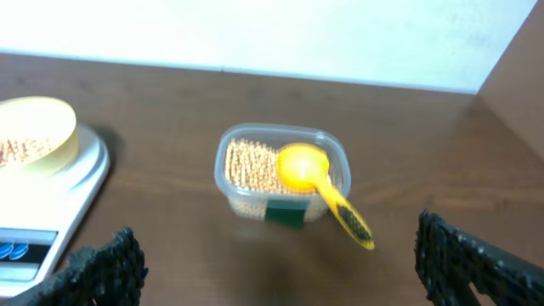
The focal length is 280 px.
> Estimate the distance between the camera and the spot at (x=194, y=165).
about 40.6 centimeters
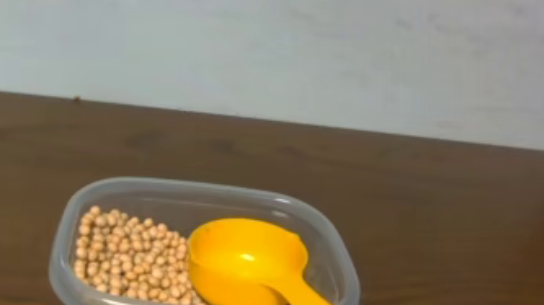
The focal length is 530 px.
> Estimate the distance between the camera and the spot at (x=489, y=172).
about 63.8 centimeters
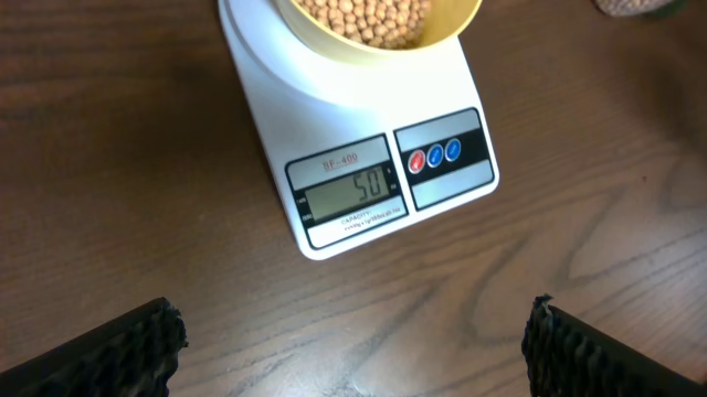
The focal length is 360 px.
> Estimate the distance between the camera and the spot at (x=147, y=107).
about 21.0 centimeters
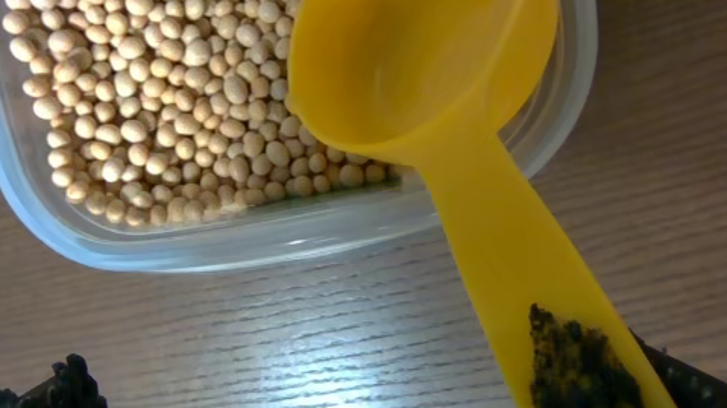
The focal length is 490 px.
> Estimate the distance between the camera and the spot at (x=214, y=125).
about 15.1 centimeters
